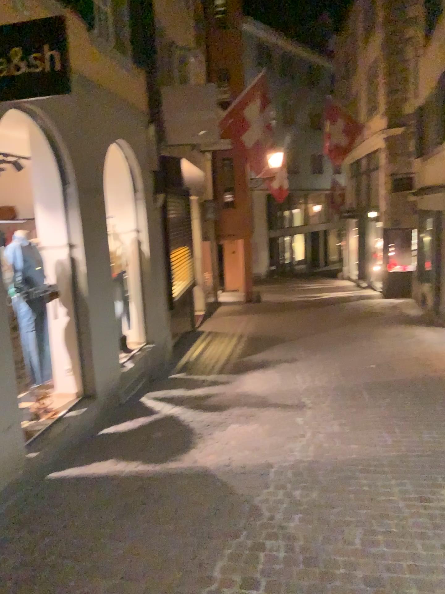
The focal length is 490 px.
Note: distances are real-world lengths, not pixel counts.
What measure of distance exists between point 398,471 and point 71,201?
11.6 feet

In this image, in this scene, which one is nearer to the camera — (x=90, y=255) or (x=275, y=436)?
(x=275, y=436)

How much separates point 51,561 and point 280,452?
193 centimetres

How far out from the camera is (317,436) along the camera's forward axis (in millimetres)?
4293

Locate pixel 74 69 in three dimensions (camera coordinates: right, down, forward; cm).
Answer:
(-140, -209, 469)

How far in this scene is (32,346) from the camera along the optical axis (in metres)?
4.10

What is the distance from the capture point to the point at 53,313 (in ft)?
14.5

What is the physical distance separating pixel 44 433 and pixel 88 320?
117 cm

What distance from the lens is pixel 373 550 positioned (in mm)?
2676

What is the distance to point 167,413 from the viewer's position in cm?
496

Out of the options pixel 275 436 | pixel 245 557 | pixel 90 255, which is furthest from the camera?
pixel 90 255

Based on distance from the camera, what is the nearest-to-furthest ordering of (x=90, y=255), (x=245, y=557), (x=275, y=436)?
(x=245, y=557), (x=275, y=436), (x=90, y=255)

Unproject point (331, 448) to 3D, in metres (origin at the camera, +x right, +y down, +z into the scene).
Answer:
(0.90, 1.29, 4.05)

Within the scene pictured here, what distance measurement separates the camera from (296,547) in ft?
8.88

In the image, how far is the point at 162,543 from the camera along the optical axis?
2.78 metres

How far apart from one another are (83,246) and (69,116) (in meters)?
1.17

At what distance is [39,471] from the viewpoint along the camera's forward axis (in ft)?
12.2

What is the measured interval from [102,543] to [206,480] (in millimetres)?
926

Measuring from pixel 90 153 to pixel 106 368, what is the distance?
6.94 ft

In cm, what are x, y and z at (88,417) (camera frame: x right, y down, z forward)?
(-125, 119, 464)

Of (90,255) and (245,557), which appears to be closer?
(245,557)

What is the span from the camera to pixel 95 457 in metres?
3.97
